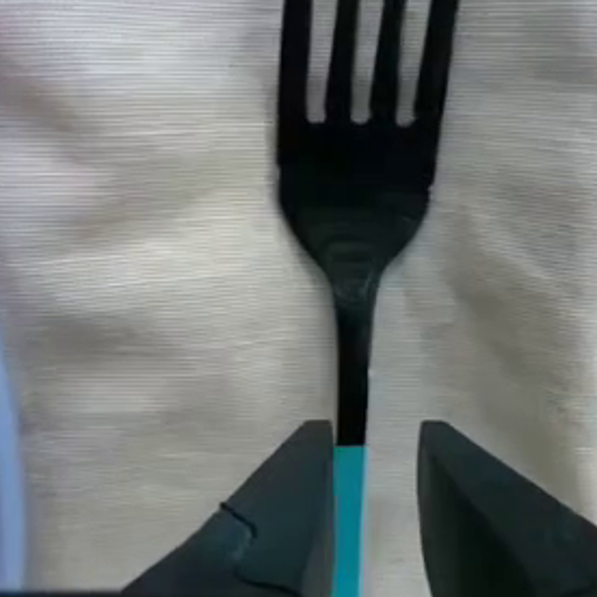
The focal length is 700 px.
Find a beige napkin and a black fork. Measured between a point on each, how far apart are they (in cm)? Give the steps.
Beige napkin: at (83, 50), depth ≈ 9.5 cm
Black fork: at (355, 167), depth ≈ 11.0 cm
Gap across the image ≈ 4.0 cm
Depth gap = 11.0 − 9.5 = 1.5 cm
Distance = √(gap across the image² + depth gap²) = √(4.0² + 1.5²) = 4.3 cm
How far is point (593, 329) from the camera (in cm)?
10.7
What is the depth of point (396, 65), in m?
0.108
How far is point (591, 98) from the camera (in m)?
0.099
